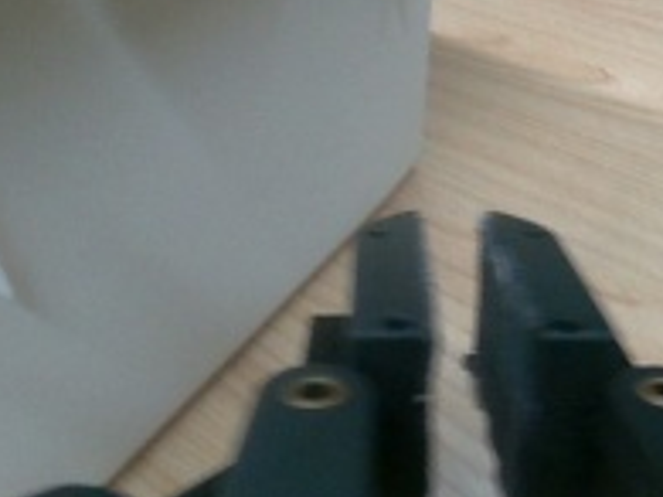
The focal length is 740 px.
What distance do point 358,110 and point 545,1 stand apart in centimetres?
15.8

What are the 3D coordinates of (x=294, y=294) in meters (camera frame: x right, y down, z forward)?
(-0.009, 0.012, 0.192)

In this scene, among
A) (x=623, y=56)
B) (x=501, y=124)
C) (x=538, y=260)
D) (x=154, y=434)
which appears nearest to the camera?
(x=538, y=260)

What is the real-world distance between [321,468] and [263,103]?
98 mm

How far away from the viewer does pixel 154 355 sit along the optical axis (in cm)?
15.0

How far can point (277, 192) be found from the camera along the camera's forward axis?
0.163 meters

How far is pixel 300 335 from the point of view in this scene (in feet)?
0.599

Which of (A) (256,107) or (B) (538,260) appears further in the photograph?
(A) (256,107)

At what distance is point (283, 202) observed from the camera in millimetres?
167

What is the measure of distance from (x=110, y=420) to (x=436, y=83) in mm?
166

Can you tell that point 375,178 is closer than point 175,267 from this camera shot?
No

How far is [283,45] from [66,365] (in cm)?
7.1

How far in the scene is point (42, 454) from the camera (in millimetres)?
134

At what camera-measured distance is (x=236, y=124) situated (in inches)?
5.61

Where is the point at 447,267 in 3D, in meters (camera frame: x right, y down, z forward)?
(0.031, 0.005, 0.196)

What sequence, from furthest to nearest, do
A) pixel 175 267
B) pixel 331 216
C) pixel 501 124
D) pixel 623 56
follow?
pixel 623 56
pixel 501 124
pixel 331 216
pixel 175 267

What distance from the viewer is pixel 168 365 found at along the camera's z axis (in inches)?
6.08

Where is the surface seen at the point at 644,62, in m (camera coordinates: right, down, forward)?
(0.114, -0.067, 0.261)

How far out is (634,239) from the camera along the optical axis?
0.199 meters

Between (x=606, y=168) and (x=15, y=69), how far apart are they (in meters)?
0.174

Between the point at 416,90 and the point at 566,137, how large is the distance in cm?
6.3

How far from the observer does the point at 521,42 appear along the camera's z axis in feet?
0.899

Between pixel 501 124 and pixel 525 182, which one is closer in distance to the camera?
pixel 525 182
